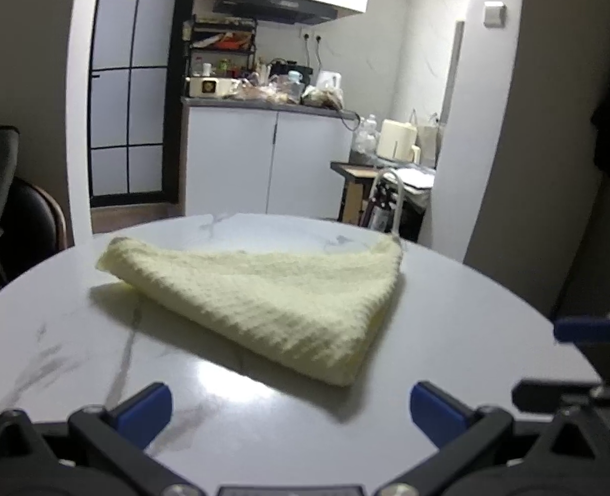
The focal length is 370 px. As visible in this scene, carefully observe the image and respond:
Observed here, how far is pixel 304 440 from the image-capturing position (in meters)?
0.177

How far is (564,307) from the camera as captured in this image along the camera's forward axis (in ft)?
5.080

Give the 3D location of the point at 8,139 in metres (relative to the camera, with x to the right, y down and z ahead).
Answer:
(-0.508, -0.212, 0.471)

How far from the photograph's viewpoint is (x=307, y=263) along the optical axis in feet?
1.121

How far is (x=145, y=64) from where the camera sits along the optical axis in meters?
2.003

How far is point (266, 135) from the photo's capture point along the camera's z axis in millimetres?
1983

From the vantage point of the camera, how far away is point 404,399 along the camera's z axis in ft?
0.704

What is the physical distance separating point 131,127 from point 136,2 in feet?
2.848

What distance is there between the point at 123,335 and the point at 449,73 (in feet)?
8.163

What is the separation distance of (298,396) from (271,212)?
6.678ft

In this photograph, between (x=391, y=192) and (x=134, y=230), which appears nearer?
(x=134, y=230)

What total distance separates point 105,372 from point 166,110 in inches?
92.26

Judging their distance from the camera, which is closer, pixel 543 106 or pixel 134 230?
pixel 134 230

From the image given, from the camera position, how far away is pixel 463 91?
1116 millimetres

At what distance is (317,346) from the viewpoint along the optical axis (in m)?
0.218

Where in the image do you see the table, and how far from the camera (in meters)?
(44,356), 0.195 meters

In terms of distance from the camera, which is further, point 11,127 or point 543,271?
point 543,271

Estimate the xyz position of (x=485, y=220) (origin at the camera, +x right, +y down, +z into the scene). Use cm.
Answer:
(60.3, -10.7, 113.3)
